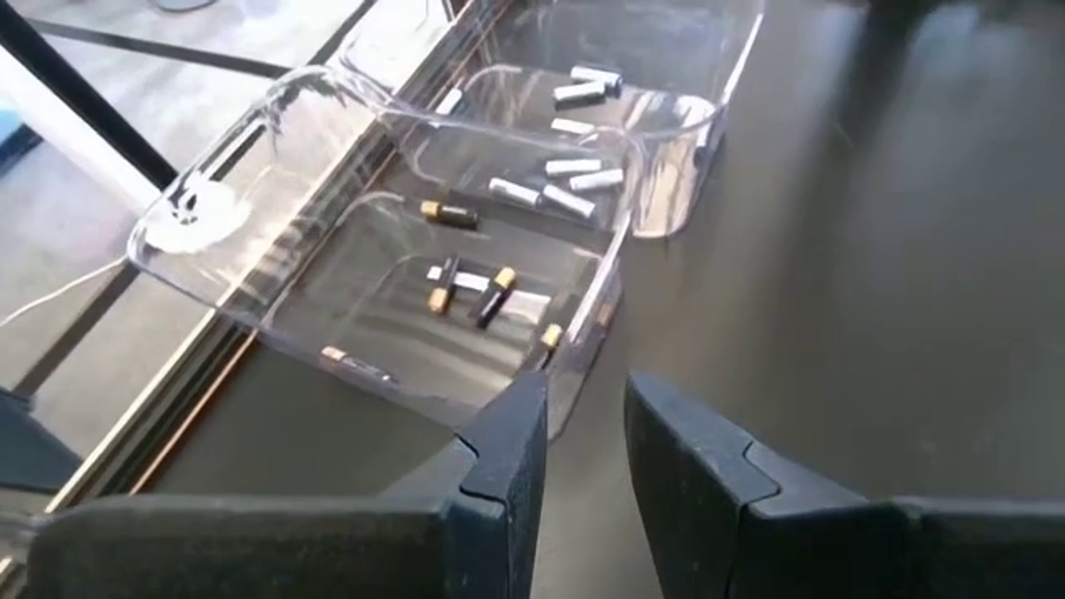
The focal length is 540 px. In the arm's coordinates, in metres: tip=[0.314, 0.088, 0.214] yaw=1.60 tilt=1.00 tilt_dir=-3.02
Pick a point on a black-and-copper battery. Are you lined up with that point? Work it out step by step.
Black-and-copper battery: at (490, 301)
Where the gripper would land if lowered straight down: (621, 581)
Offset right in the image ≈ -0.070 m
Offset up in the image ≈ 0.167 m
Image right, in the arm's axes = (cos(yaw), sin(yaw)) = (cos(1.60), sin(1.60)) = (-0.029, 1.000)
Image up, in the arm's axes = (-sin(yaw), cos(yaw)) = (-1.000, -0.029)
Move = offset right × image right + offset up × image up = -0.070 × (-0.029, 1.000) + 0.167 × (-1.000, -0.029) = (-0.165, -0.075) m
New position = tip + move = (0.314, 0.088) + (-0.165, -0.075) = (0.149, 0.013) m
Distance to move = √((-0.165)² + (-0.075)²) = 0.181 m
Lined up (within 0.02 m)? 0.181 ≥ 0.02, so no
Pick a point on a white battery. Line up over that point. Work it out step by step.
White battery: at (556, 193)
Where the gripper would land if lowered straight down: (621, 581)
Offset right in the image ≈ -0.022 m
Offset up in the image ≈ 0.250 m
Image right, in the arm's axes = (cos(yaw), sin(yaw)) = (cos(1.60), sin(1.60)) = (-0.029, 1.000)
Image up, in the arm's axes = (-sin(yaw), cos(yaw)) = (-1.000, -0.029)
Move = offset right × image right + offset up × image up = -0.022 × (-0.029, 1.000) + 0.250 × (-1.000, -0.029) = (-0.249, -0.029) m
New position = tip + move = (0.314, 0.088) + (-0.249, -0.029) = (0.065, 0.059) m
Distance to move = √((-0.249)² + (-0.029)²) = 0.251 m
Lined up already (within 0.02 m)? 0.251 ≥ 0.02, so no
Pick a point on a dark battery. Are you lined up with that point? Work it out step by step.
Dark battery: at (441, 293)
Where the gripper would land if lowered straight down: (621, 581)
Offset right in the image ≈ -0.103 m
Offset up in the image ≈ 0.174 m
Image right, in the arm's axes = (cos(yaw), sin(yaw)) = (cos(1.60), sin(1.60)) = (-0.029, 1.000)
Image up, in the arm's axes = (-sin(yaw), cos(yaw)) = (-1.000, -0.029)
Move = offset right × image right + offset up × image up = -0.103 × (-0.029, 1.000) + 0.174 × (-1.000, -0.029) = (-0.171, -0.108) m
New position = tip + move = (0.314, 0.088) + (-0.171, -0.108) = (0.143, -0.020) m
Distance to move = √((-0.171)² + (-0.108)²) = 0.202 m
Lined up (within 0.02 m)? 0.202 ≥ 0.02, so no
